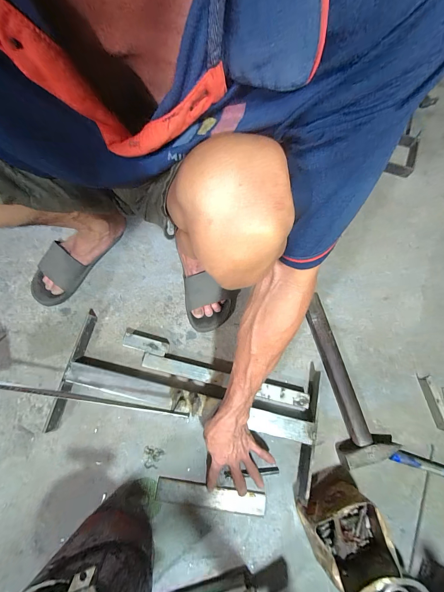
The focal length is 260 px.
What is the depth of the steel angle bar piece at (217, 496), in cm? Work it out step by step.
Opposite edges: (156, 488), (266, 505)
Real size ≈ 21.4 cm
Size in the image = sqrt((266 - 156)^2 + (505 - 488)^2) = 111 px
Distance from the camera = focal length * real size / size in the image = 260 * 21.4 / 111 = 50.1 cm
